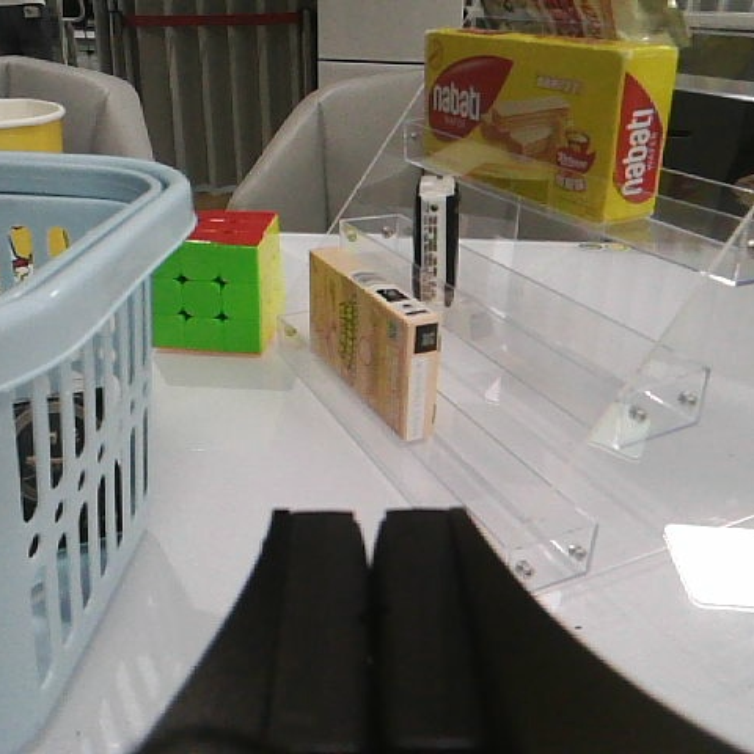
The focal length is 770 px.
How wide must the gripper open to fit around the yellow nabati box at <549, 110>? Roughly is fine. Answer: 9 centimeters
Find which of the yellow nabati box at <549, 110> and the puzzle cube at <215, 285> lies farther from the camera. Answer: the puzzle cube
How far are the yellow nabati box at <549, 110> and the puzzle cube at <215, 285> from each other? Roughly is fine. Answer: 27 centimeters
